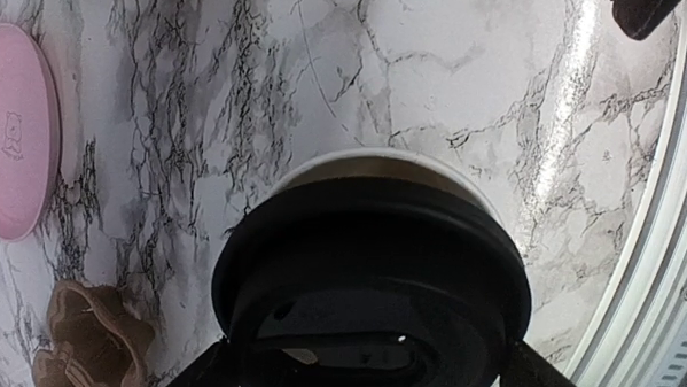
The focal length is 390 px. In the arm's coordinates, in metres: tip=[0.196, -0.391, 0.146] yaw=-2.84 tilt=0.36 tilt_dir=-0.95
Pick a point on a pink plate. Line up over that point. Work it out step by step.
Pink plate: at (31, 155)
Going straight down, the gripper lands at: (367, 364)
Gap right in the picture ≈ -0.313 m
Gap up in the picture ≈ 0.051 m
Picture right, in the arm's axes = (cos(yaw), sin(yaw)) = (cos(-2.84), sin(-2.84)) = (-0.955, -0.297)
Picture up, in the arm's axes = (-sin(yaw), cos(yaw)) = (0.297, -0.955)
Move = gap right * picture right + gap up * picture up = -0.313 * (-0.955, -0.297) + 0.051 * (0.297, -0.955) = (0.314, 0.044) m
New position = tip + move = (0.196, -0.391) + (0.314, 0.044) = (0.510, -0.347) m
Length of the move = sqrt(0.314^2 + 0.044^2) = 0.317 m
Already lined up (within 0.02 m)? 0.317 >= 0.02, so no
